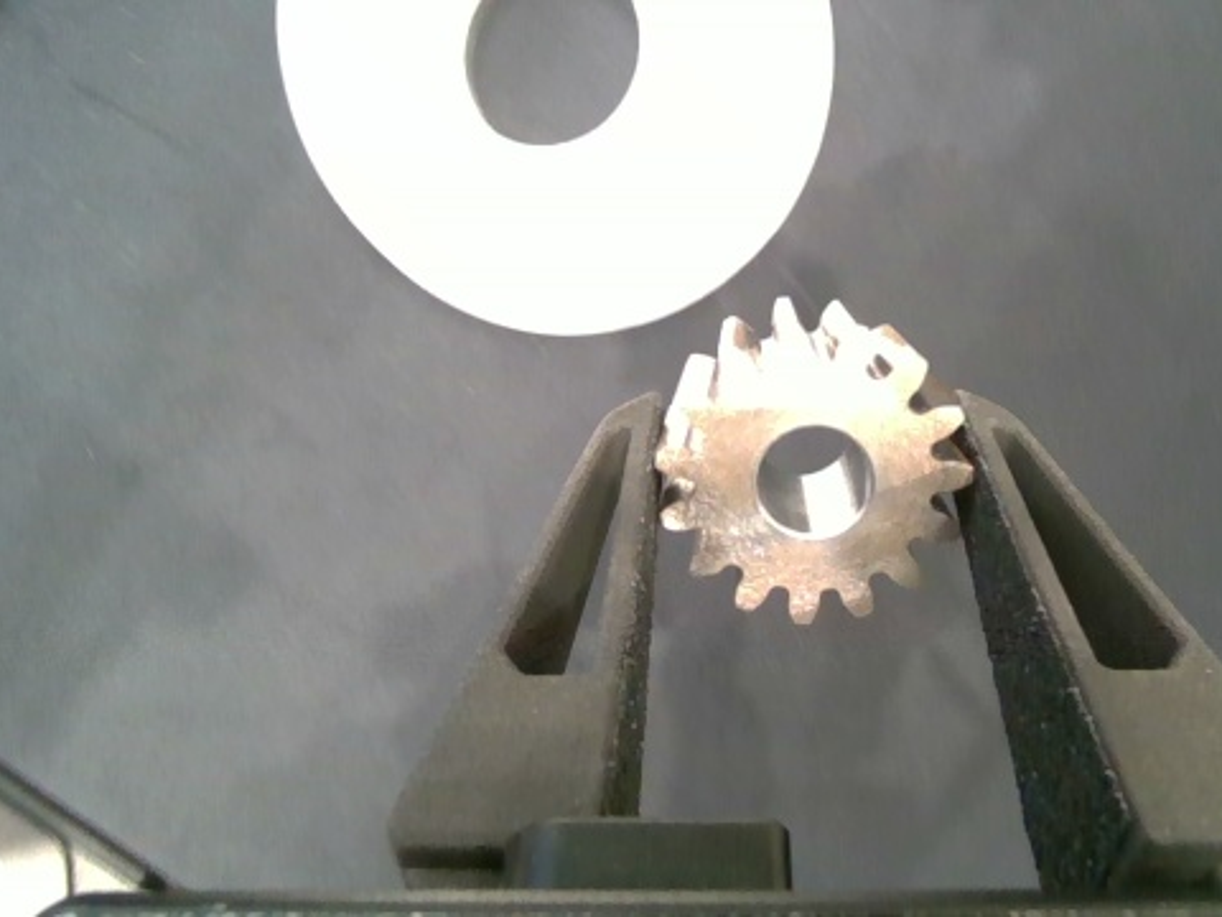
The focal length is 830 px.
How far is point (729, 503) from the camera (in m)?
0.111
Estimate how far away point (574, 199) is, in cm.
22.0
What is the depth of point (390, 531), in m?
0.245
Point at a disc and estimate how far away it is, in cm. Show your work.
Position in the image: (551, 154)
Opposite edges: (316, 168), (810, 168)
Size in pixels = 810 - 316 = 494 px
Real size ~ 13.1 cm
Depth = focal length * real size / size in pixels = 830 * 13.1 / 494 = 22.0 cm
